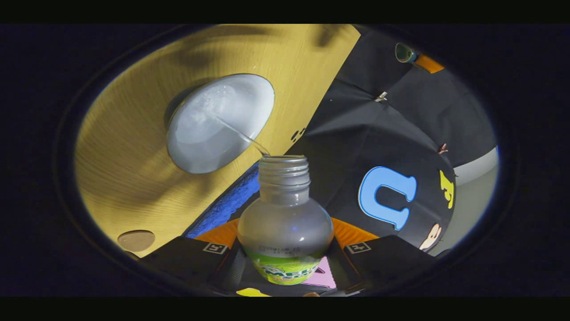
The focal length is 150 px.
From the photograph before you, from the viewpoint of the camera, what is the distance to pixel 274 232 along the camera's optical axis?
82 mm

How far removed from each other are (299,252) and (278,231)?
22 mm

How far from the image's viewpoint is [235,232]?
4.17 inches

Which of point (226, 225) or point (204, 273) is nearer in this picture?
point (204, 273)

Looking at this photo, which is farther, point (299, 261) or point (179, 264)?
point (299, 261)

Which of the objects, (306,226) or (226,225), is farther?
(226,225)

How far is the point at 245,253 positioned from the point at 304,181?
0.083 m

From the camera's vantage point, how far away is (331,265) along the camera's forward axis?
87 millimetres

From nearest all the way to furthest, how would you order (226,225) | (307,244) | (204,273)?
(204,273) < (307,244) < (226,225)

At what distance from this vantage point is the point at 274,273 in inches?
3.59

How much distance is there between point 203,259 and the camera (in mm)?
60

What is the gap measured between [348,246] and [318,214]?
0.034m

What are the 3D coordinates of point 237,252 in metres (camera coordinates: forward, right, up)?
(0.084, -0.030, -0.060)

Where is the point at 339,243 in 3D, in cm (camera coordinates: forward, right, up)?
(8.5, 4.0, -5.4)

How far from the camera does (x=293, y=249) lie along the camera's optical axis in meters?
0.080

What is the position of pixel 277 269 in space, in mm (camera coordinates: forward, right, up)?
(86, -3, -79)

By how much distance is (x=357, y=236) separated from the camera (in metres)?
0.091

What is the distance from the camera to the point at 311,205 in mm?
96

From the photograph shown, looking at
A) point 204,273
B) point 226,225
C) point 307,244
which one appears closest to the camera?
point 204,273

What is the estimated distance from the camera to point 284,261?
0.081 meters

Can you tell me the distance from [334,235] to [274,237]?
50 millimetres

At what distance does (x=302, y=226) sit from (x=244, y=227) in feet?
0.129

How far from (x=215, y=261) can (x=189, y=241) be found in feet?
0.098
